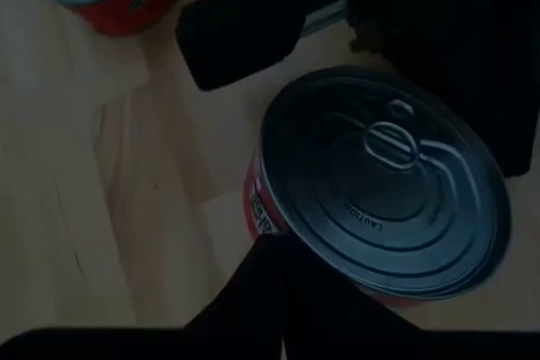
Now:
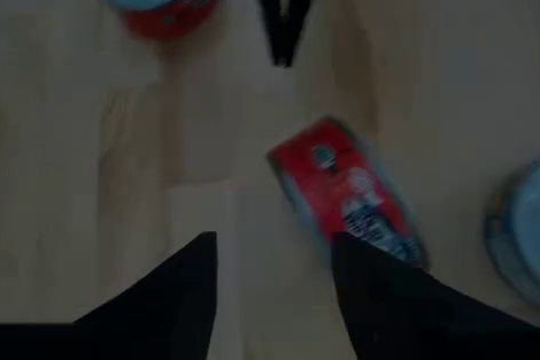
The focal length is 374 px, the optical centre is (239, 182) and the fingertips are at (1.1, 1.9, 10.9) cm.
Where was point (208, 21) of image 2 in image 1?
out of view
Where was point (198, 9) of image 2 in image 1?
out of view
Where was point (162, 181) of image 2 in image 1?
[187, 198]
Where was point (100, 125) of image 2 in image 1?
[95, 152]
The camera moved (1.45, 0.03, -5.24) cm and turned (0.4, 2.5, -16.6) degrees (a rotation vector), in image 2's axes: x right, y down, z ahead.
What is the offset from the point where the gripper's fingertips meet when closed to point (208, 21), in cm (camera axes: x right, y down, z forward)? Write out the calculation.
Same point in image 1: out of view, so can't triangulate
Depth ≈ 27.0 cm
Right of the camera = (x − centre x) × depth ÷ focal length = (208 − 239) × 27.0 ÷ 374 = -2.2 cm
Down from the camera = (y − centre y) × depth ÷ focal length = (21 − 182) × 27.0 ÷ 374 = -11.6 cm
From the fingertips = (right, down, depth) − fingertips = (-2.2, -11.6, 27.0) − (1.1, 1.9, 10.9) = (-3.3, -13.5, 16.1) cm
Would closing now pinch that exact spot? no
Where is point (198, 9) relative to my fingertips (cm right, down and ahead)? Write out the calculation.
Same point in image 1: out of view, so can't triangulate
Depth ≈ 25.6 cm
Right of the camera = (x − centre x) × depth ÷ focal length = (198 − 239) × 25.6 ÷ 374 = -2.8 cm
Down from the camera = (y − centre y) × depth ÷ focal length = (9 − 182) × 25.6 ÷ 374 = -11.8 cm
From the fingertips = (right, down, depth) − fingertips = (-2.8, -11.8, 25.6) − (1.1, 1.9, 10.9) = (-3.9, -13.7, 14.7) cm
Would closing now pinch that exact spot? no
